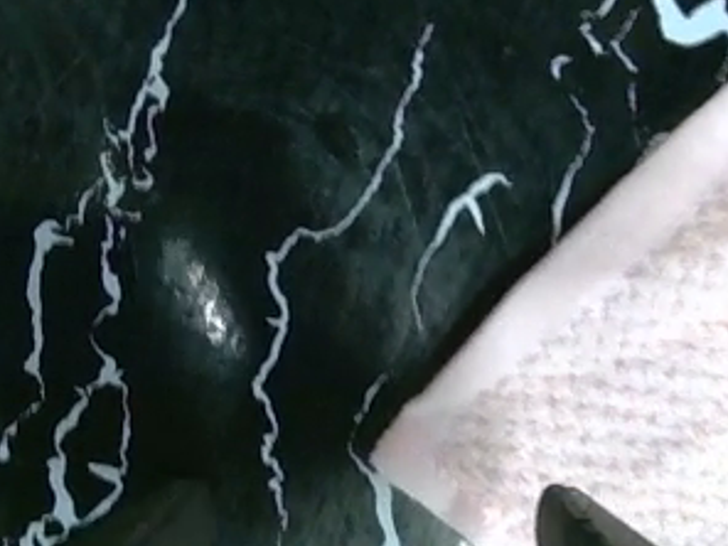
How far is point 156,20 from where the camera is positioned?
0.449 feet

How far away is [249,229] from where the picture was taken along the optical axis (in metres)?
0.146

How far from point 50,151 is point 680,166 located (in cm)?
10.2

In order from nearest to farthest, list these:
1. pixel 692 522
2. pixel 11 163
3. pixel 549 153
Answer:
1. pixel 11 163
2. pixel 549 153
3. pixel 692 522

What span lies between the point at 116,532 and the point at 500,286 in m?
0.076

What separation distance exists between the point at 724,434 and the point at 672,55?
0.070 m

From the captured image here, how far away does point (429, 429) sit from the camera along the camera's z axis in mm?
160

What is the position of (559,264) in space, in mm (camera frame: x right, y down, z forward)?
(33, -1, 163)

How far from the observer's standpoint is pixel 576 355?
167mm

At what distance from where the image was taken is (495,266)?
160 mm

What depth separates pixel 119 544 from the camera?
0.357 ft

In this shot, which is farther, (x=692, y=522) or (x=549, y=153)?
(x=692, y=522)

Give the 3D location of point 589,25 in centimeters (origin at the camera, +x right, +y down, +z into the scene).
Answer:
(3.6, -3.9, 15.8)

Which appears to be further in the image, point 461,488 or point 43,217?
point 461,488

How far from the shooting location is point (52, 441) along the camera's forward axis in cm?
14.1

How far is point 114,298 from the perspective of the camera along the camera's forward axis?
0.462ft

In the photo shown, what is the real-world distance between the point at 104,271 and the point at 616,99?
8.6cm

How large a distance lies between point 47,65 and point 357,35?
0.044 meters

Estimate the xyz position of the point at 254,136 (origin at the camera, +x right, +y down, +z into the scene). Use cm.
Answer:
(-1.6, -2.0, 14.4)

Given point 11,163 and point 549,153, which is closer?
point 11,163

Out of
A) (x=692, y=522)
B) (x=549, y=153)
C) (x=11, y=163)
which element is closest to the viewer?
(x=11, y=163)

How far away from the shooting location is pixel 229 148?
0.143 meters
